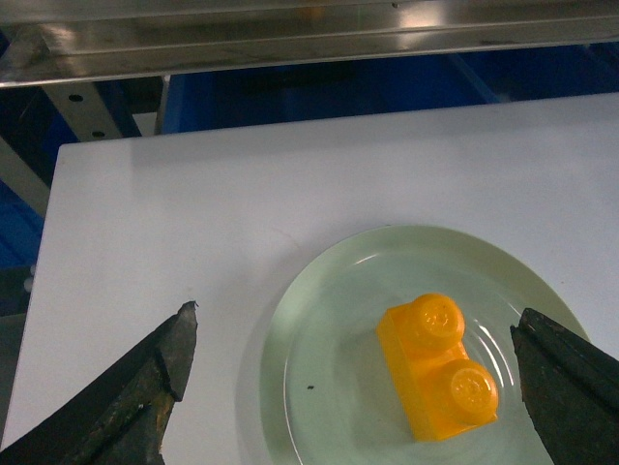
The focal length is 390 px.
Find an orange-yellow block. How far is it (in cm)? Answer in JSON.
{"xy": [448, 392], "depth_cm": 16.1}
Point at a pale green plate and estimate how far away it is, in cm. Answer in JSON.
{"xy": [330, 404], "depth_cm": 20.4}
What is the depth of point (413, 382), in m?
0.175
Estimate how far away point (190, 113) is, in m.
0.423
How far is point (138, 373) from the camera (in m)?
0.075
